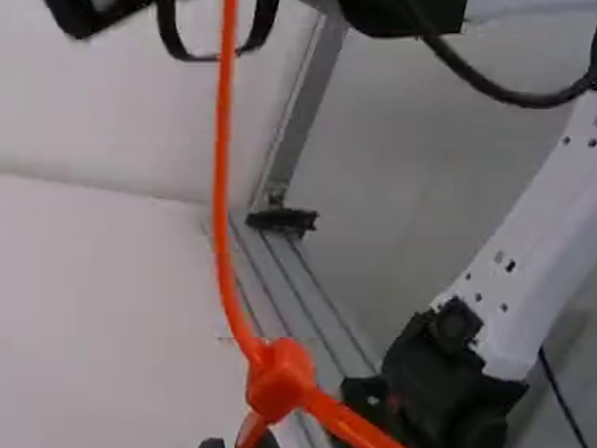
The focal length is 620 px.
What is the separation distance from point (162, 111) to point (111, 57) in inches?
4.01

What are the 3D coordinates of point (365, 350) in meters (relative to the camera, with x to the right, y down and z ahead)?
(0.065, 0.126, 0.638)

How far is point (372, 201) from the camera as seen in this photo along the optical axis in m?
1.049

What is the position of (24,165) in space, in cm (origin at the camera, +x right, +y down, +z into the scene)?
(-37.2, -7.9, 80.2)

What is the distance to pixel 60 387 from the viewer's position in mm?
502

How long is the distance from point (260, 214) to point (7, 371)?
39.0 cm

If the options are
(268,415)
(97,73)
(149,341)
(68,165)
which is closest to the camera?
(268,415)

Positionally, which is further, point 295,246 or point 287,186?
point 287,186

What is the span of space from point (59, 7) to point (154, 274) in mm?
552

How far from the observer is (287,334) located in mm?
637

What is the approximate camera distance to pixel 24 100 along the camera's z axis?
2.490ft

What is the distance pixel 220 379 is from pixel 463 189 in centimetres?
66.1

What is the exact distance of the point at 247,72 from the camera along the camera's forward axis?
0.845 m

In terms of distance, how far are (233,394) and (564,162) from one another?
336 mm

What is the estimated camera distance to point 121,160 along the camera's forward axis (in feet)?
2.779

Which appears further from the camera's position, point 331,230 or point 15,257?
point 331,230

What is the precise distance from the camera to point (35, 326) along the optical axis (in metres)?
0.547

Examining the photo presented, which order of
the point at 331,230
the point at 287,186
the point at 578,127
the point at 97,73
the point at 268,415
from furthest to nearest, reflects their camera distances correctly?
the point at 331,230 > the point at 287,186 > the point at 97,73 > the point at 578,127 > the point at 268,415

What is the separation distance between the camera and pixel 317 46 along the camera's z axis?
2.795 ft

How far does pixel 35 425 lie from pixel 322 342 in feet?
0.932

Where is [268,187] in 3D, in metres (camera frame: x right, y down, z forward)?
(-0.045, -0.053, 0.900)

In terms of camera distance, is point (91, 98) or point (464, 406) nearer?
point (464, 406)

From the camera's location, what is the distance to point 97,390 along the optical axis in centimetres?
51.3
